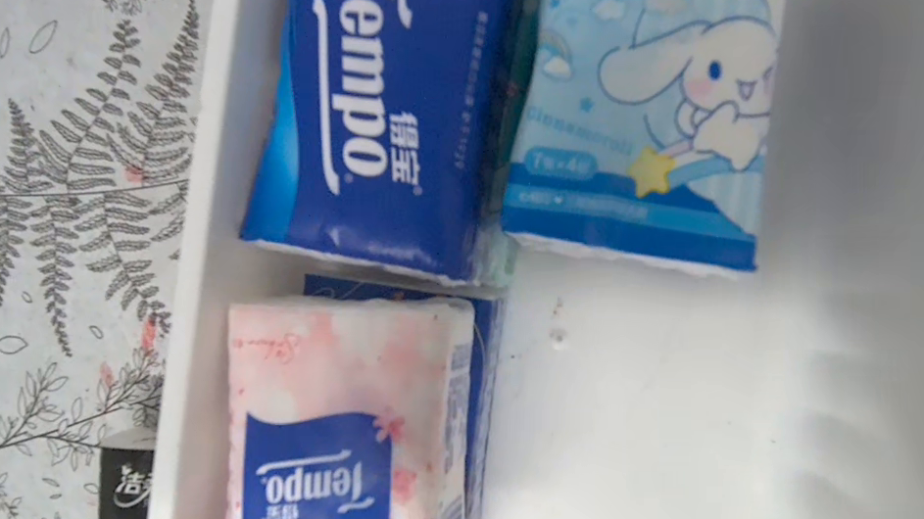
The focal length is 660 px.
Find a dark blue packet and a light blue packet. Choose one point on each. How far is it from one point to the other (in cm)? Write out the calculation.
Dark blue packet: pixel (387, 70), depth ~ 13.3 cm
Light blue packet: pixel (651, 70), depth ~ 12.7 cm
Difference across the image ~ 5.1 cm
Depth difference = 13.3 - 12.7 = 0.6 cm
Total distance = sqrt(difference across the image**2 + depth difference**2) = sqrt(5.1**2 + 0.6**2) = 5.1 cm
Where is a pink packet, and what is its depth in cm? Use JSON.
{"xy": [345, 494], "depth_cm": 13.3}
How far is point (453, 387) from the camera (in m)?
0.137
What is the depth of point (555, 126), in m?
0.129
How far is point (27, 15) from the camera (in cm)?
21.0
